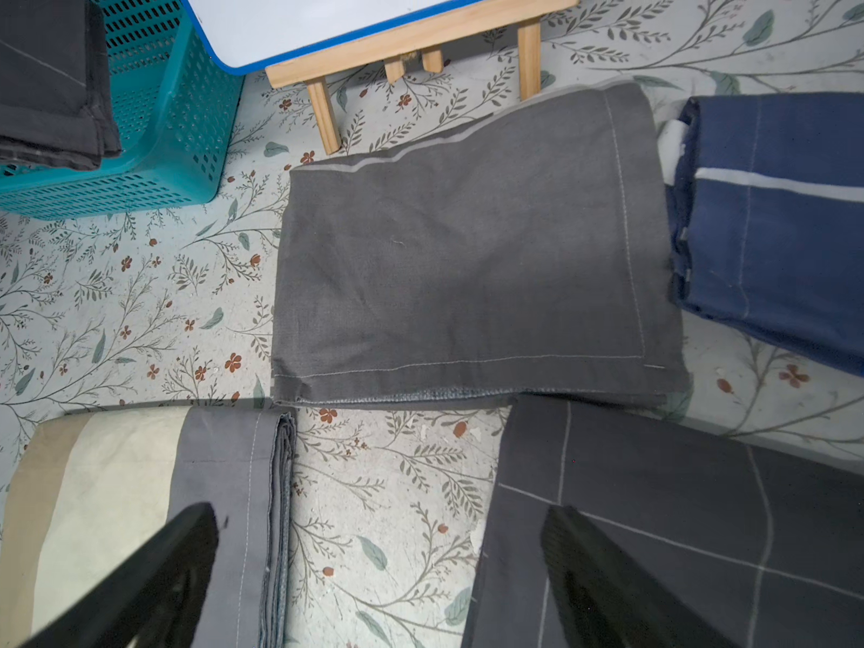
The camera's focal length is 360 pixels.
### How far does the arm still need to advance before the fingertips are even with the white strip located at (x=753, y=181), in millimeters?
Ignoring sideways offset, the white strip located at (x=753, y=181) is ahead of the fingertips along the gripper's pointing direction by 172mm.

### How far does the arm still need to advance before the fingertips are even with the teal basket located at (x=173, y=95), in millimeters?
Ignoring sideways offset, the teal basket located at (x=173, y=95) is ahead of the fingertips along the gripper's pointing direction by 286mm.

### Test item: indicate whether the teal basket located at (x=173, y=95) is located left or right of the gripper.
The teal basket located at (x=173, y=95) is positioned to the gripper's left.

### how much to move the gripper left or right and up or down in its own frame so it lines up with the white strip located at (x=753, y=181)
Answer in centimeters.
The in-plane displacement from the gripper axis to the white strip located at (x=753, y=181) amounts to 22.3cm right and 5.9cm up.

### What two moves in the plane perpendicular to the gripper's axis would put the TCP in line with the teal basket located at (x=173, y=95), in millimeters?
The in-plane displacement from the gripper axis to the teal basket located at (x=173, y=95) amounts to 180mm left and 108mm up.

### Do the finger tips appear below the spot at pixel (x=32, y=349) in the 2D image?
Yes.

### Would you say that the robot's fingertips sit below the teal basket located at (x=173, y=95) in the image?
Yes.

